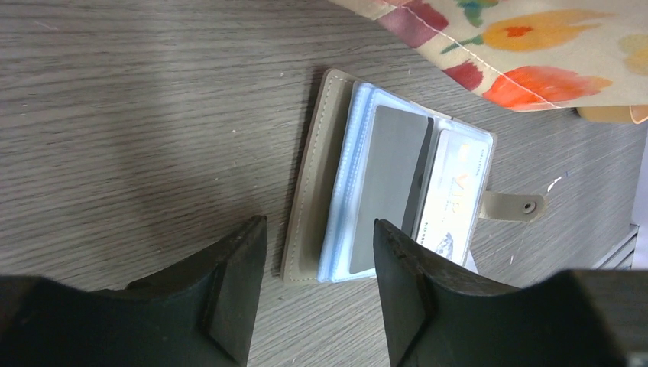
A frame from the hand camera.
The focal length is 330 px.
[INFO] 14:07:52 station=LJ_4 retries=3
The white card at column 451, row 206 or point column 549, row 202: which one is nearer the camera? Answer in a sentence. The white card at column 451, row 206 is closest.
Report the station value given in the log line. The station is LJ_4.
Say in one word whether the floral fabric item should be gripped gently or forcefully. Gently
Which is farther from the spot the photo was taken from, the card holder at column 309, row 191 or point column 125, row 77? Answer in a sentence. The card holder at column 309, row 191 sits farther back.
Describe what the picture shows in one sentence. An open card holder with clear sleeves lies on a grey wood-grain surface between two black gripper fingers, with a floral-patterned fabric item at the top right.
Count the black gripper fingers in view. There are two black gripper fingers.
